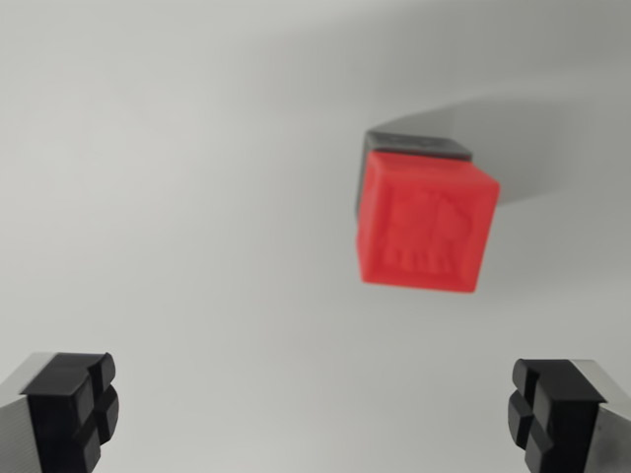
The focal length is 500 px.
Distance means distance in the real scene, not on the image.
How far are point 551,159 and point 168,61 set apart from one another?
10.00 inches

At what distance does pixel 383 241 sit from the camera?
0.236m

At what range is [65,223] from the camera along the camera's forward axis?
13.58 inches

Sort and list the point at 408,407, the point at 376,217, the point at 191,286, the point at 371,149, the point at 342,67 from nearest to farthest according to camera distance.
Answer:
1. the point at 376,217
2. the point at 371,149
3. the point at 342,67
4. the point at 191,286
5. the point at 408,407

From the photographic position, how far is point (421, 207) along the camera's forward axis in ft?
0.755

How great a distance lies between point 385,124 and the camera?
32.3cm

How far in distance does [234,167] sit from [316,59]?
0.285 feet

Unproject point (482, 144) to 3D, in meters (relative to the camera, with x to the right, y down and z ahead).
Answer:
(0.105, -0.061, 0.328)

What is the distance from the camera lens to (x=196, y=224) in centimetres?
34.5

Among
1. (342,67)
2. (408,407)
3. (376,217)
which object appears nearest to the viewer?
(376,217)

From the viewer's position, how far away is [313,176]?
1.098 feet

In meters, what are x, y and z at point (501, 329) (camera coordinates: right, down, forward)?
(0.133, 0.068, 0.373)

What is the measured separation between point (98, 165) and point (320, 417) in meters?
0.250

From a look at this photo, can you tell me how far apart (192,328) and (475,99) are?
0.254m

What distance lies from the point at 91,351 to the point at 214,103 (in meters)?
0.208

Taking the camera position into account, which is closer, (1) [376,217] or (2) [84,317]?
(1) [376,217]

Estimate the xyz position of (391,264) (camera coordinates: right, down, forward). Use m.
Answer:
(0.034, 0.013, 0.239)

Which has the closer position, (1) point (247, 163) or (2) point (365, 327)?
(1) point (247, 163)

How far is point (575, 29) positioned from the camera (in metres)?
0.306

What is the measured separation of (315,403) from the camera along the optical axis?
1.293 ft

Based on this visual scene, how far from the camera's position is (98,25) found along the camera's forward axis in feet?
0.998

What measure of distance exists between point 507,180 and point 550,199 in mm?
33

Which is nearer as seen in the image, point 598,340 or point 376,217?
point 376,217
